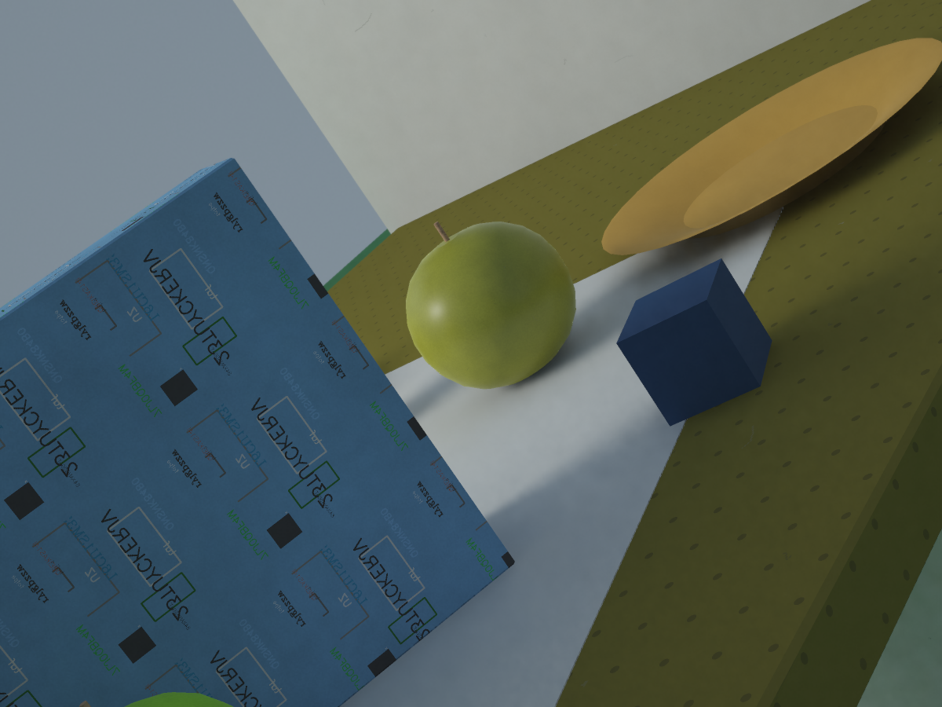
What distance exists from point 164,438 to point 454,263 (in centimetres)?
23.2

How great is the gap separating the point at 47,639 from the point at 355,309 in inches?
26.75

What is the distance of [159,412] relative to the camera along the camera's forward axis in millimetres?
492

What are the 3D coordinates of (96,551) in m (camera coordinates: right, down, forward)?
(-0.121, 0.064, 0.487)

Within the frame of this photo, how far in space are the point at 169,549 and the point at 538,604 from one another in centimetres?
12.3

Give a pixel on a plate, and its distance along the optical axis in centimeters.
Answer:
(774,149), 80.8 centimeters

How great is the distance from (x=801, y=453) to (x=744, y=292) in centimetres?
17.8

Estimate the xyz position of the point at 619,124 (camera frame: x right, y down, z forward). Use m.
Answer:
(0.116, -0.178, 1.169)

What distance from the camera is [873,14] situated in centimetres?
97.7

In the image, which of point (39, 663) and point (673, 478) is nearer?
point (39, 663)

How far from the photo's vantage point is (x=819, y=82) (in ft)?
2.732

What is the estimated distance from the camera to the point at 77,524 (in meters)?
0.485

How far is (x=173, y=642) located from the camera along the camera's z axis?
0.497 metres

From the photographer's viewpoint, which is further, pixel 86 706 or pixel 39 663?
pixel 39 663

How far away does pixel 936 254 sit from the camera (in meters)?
0.557

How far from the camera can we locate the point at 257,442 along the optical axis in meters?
0.503

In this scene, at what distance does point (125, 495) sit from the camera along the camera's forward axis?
48.9cm
